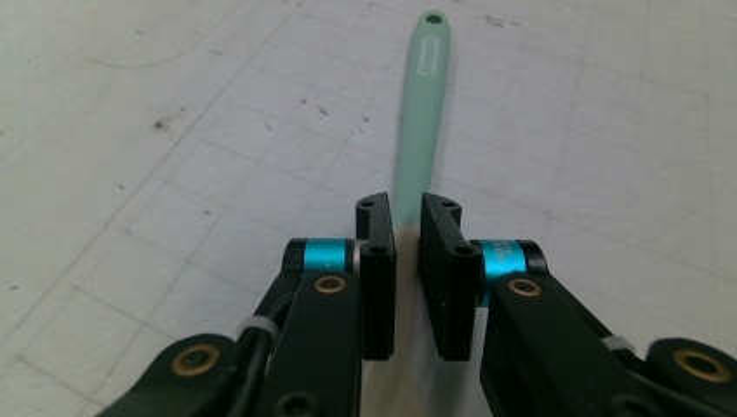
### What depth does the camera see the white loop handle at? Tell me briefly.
I'd need a view that shows the white loop handle, and this one doesn't.

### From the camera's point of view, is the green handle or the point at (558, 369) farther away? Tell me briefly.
The green handle is further.

